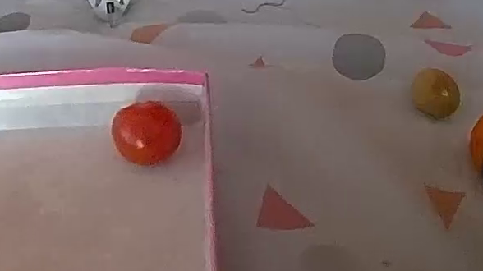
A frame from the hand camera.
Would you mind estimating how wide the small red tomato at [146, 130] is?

2.9 cm.

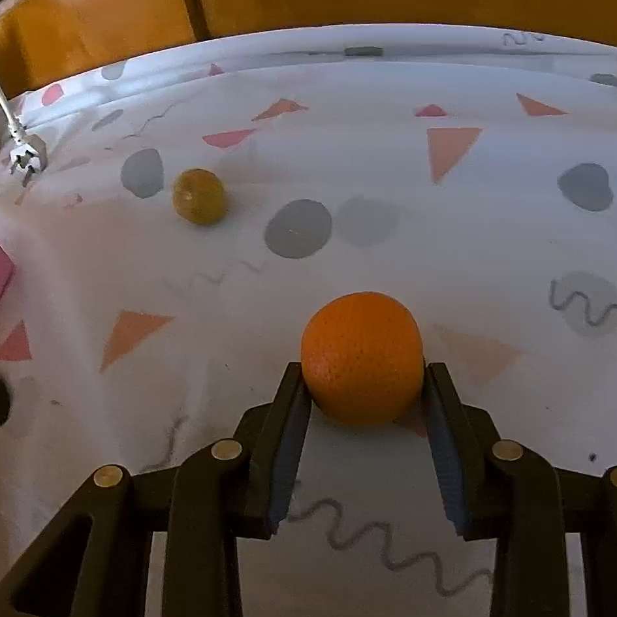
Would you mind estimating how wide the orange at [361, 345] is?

3.3 cm.

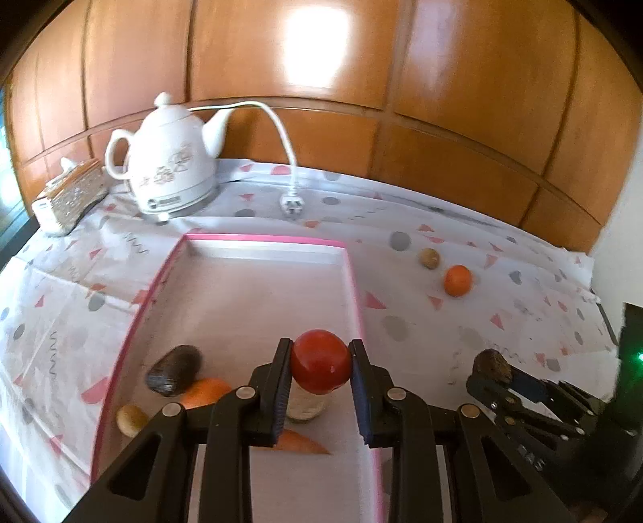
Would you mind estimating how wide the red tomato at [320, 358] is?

2.7 cm.

